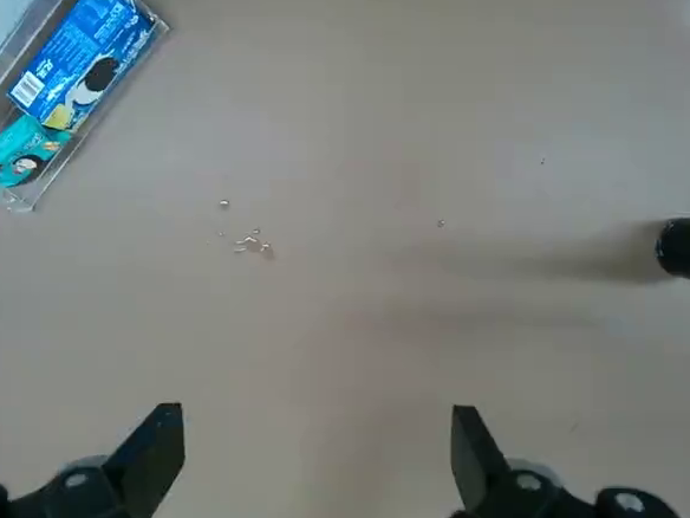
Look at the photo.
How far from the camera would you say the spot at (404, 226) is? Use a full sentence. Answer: Relative to the camera, the spot at (404, 226) sits at a depth of 63.6 centimeters.
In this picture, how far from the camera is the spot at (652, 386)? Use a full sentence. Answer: In this image, the depth of the spot at (652, 386) is roughly 67.5 centimeters.
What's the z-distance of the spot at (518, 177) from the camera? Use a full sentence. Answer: From the viewpoint of this photo, the spot at (518, 177) is 63.3 centimeters away.
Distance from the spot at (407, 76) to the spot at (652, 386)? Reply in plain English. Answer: Straight-line distance, the spot at (652, 386) to the spot at (407, 76): 57.7 centimeters.
